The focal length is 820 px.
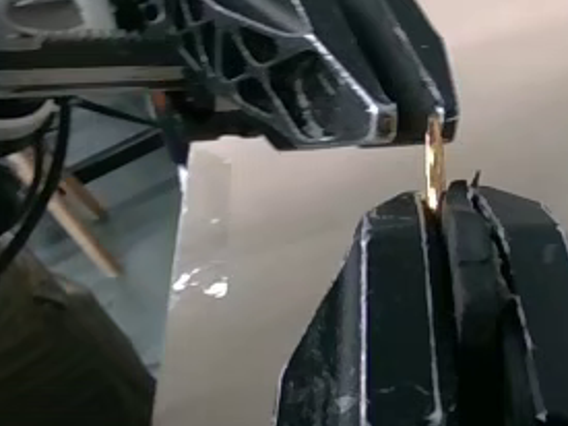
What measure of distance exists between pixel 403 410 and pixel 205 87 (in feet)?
0.36

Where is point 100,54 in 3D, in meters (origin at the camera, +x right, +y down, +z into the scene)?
(-0.037, -0.032, 0.167)

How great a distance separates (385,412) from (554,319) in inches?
0.67

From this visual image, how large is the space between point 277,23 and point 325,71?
1.6 centimetres

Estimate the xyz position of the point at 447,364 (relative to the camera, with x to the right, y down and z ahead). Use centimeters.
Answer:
(1.3, 1.2, 6.6)

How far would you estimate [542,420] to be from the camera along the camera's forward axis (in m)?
0.06

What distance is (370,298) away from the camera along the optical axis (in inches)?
2.81

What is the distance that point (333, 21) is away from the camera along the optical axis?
0.389 feet

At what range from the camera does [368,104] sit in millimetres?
105

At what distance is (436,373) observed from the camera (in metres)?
0.07

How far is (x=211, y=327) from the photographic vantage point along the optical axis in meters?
0.40

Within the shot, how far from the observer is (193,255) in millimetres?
461

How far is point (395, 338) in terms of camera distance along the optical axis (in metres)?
0.07

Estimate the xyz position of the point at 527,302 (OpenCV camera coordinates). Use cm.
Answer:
(2.1, 0.8, 6.9)

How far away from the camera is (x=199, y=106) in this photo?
17.5 centimetres
